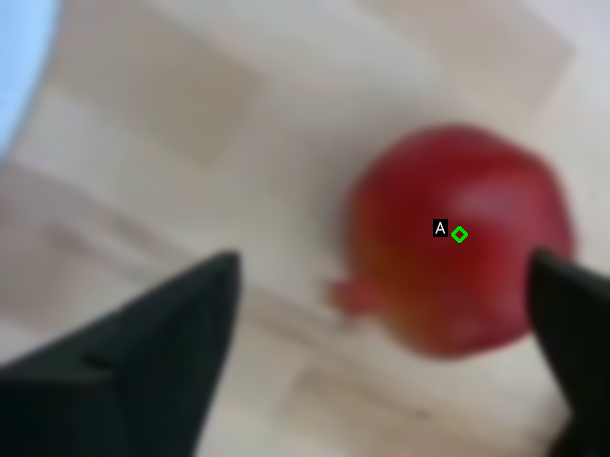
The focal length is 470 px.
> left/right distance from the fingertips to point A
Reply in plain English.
The left/right displacement of point A relative to the tool tip is 2.7 centimeters right.
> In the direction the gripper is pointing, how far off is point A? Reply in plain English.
The gripper's remaining advance to be level with point A is 4.9 centimeters.
